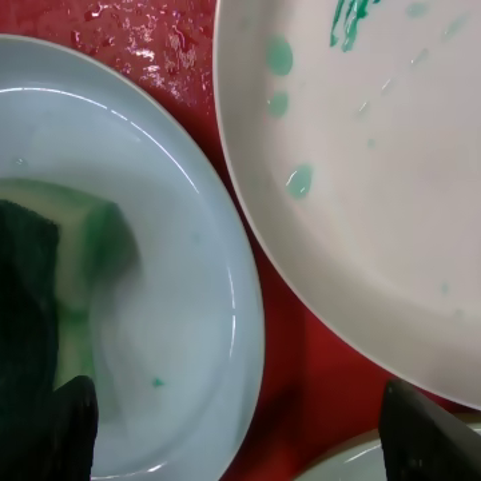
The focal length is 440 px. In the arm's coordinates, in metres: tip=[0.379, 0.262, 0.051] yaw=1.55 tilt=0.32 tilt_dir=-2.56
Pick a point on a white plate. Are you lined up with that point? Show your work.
White plate: pixel (3, 100)
Going straight down, the gripper lands at: (262, 332)
Offset right in the image ≈ -0.098 m
Offset up in the image ≈ 0.073 m
Image right, in the arm's axes = (cos(yaw), sin(yaw)) = (cos(1.55), sin(1.55)) = (0.021, 1.000)
Image up, in the arm's axes = (-sin(yaw), cos(yaw)) = (-1.000, 0.021)
Move = offset right × image right + offset up × image up = -0.098 × (0.021, 1.000) + 0.073 × (-1.000, 0.021) = (-0.075, -0.096) m
Target = tip + move = (0.379, 0.262) + (-0.075, -0.096) = (0.304, 0.166) m
Length of the move = √((-0.075)² + (-0.096)²) = 0.122 m
Lined up (within 0.02 m)? 0.122 ≥ 0.02, so no
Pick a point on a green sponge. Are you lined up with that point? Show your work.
Green sponge: pixel (23, 238)
Going straight down, the gripper lands at: (262, 332)
Offset right in the image ≈ -0.071 m
Offset up in the image ≈ 0.028 m
Image right, in the arm's axes = (cos(yaw), sin(yaw)) = (cos(1.55), sin(1.55)) = (0.021, 1.000)
Image up, in the arm's axes = (-sin(yaw), cos(yaw)) = (-1.000, 0.021)
Move = offset right × image right + offset up × image up = -0.071 × (0.021, 1.000) + 0.028 × (-1.000, 0.021) = (-0.029, -0.070) m
Target = tip + move = (0.379, 0.262) + (-0.029, -0.070) = (0.350, 0.192) m
Length of the move = √((-0.029)² + (-0.070)²) = 0.076 m
Lined up (within 0.02 m)? 0.076 ≥ 0.02, so no
